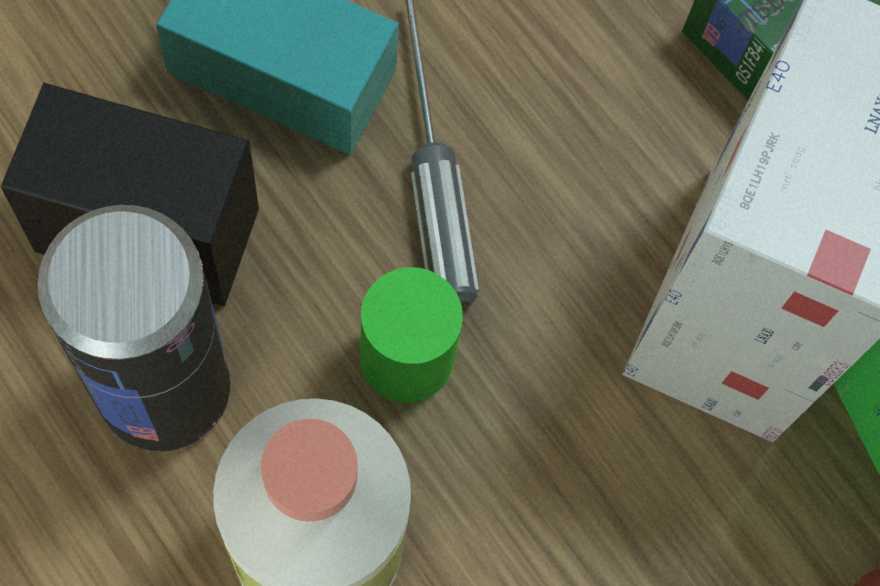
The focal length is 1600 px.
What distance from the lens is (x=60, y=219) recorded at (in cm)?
60.9

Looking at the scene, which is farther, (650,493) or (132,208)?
(650,493)

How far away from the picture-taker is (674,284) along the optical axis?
549 millimetres

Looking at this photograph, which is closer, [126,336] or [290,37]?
[126,336]

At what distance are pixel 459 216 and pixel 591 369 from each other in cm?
8.2

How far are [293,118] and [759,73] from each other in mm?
197

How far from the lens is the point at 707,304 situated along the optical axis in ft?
1.813

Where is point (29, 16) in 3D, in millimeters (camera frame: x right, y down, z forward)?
(-177, -120, 694)

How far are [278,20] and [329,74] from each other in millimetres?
32

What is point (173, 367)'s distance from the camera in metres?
0.538

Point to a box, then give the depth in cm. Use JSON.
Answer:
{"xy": [137, 168], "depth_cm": 59.8}

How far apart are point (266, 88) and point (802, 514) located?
0.906 ft

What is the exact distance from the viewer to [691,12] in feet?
2.262

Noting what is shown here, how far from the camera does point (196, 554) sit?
621 millimetres

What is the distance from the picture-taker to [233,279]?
65.6 centimetres

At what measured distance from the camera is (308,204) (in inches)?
26.45

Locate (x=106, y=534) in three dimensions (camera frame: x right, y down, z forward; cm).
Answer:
(-12.9, 9.4, 62.2)

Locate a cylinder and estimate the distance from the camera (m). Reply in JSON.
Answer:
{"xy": [409, 333], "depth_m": 0.598}

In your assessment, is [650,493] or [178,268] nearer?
[178,268]
